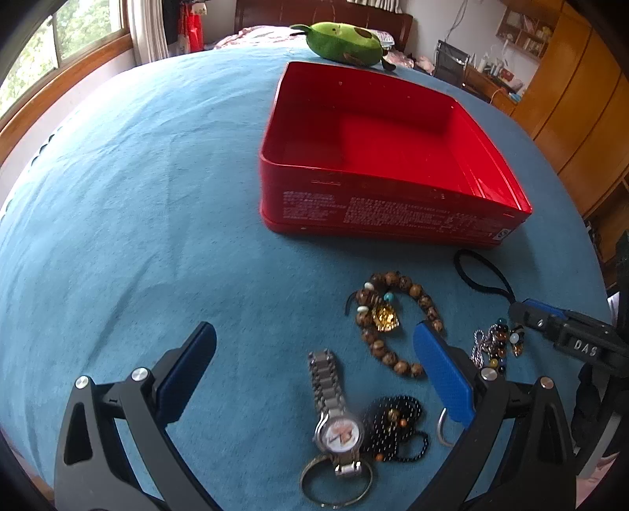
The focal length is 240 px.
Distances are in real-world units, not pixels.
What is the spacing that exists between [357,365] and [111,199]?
0.920 ft

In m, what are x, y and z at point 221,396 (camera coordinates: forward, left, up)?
(0.129, 0.060, -0.089)

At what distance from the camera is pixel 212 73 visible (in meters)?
0.343

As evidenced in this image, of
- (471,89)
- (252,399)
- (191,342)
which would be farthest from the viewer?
(471,89)

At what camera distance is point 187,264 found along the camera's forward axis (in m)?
0.165

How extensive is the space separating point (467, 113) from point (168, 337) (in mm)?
418

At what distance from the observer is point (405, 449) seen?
0.124 m

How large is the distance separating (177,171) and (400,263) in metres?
0.231

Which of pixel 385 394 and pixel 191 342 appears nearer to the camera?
pixel 191 342

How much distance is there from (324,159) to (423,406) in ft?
0.800

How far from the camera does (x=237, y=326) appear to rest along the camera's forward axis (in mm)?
152

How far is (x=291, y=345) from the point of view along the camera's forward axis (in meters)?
0.152

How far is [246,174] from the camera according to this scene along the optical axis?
0.700 feet

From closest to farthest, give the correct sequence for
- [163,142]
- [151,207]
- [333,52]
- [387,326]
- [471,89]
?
[387,326], [151,207], [163,142], [333,52], [471,89]

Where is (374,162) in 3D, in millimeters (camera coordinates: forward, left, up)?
(248, -66, 106)

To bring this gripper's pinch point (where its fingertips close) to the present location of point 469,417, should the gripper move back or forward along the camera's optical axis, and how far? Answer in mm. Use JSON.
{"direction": "back", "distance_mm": 80}

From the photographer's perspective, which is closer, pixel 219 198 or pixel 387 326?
pixel 387 326

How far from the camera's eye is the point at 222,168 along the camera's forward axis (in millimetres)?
214

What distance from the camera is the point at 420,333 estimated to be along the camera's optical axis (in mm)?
104

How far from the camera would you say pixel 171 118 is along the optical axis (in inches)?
10.02

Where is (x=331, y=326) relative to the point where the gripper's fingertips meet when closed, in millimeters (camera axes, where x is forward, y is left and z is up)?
(31, -11, -12)

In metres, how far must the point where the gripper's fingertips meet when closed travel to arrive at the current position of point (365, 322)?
0.045

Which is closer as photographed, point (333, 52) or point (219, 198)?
point (219, 198)

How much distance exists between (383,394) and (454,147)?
1.103ft

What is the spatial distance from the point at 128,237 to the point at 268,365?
16.2cm

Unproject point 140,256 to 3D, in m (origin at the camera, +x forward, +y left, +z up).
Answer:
(0.161, 0.144, 0.002)

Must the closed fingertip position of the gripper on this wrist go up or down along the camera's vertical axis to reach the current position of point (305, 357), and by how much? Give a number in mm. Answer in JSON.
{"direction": "down", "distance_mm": 30}
